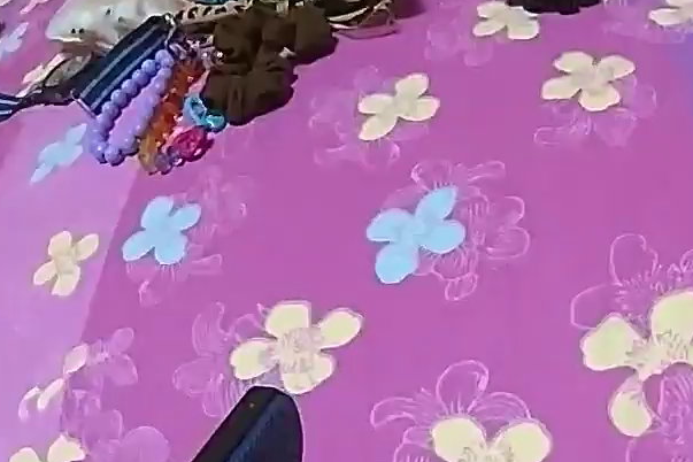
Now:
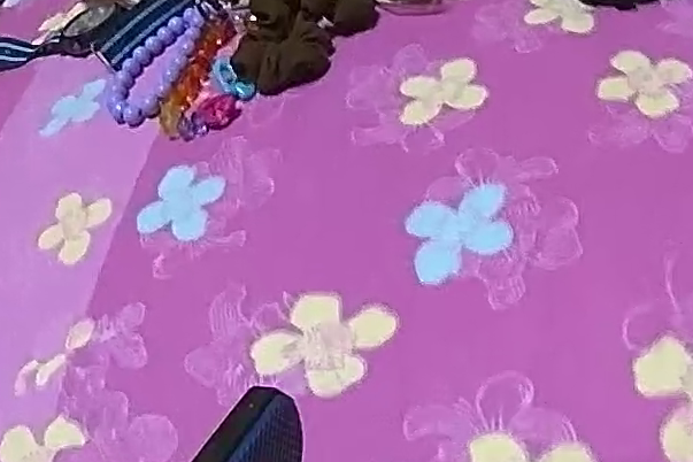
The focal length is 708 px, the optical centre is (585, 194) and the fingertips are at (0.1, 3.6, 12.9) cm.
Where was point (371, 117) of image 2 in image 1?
[333, 138]
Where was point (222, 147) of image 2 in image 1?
[197, 177]
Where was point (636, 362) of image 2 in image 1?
[584, 341]
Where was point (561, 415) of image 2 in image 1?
[515, 396]
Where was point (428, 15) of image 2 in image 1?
[382, 36]
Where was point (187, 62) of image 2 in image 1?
[161, 101]
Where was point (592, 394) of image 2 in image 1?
[544, 374]
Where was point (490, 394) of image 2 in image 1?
[448, 382]
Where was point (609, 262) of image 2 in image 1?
[557, 251]
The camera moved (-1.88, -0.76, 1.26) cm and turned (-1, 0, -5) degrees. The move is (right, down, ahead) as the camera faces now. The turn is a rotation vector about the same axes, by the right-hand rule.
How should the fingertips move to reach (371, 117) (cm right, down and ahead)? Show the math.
Match in image 1: (333, 138)
Lens distortion: too large to triangulate
Depth by eye: about 27.5 cm
Right of the camera: about -8.6 cm
Down from the camera: about -3.1 cm
Offset = (right, down, depth) - fingertips = (-8.6, -3.1, 27.5) - (0.1, 3.6, 12.9) = (-8.7, -6.7, 14.6) cm
Between the fingers? no
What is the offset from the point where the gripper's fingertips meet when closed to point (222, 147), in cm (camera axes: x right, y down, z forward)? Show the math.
Match in image 1: (197, 177)
Lens distortion: too large to triangulate
Depth by eye: about 26.4 cm
Right of the camera: about -15.0 cm
Down from the camera: about -2.0 cm
Offset = (right, down, depth) - fingertips = (-15.0, -2.0, 26.4) - (0.1, 3.6, 12.9) = (-15.1, -5.6, 13.5) cm
Between the fingers? no
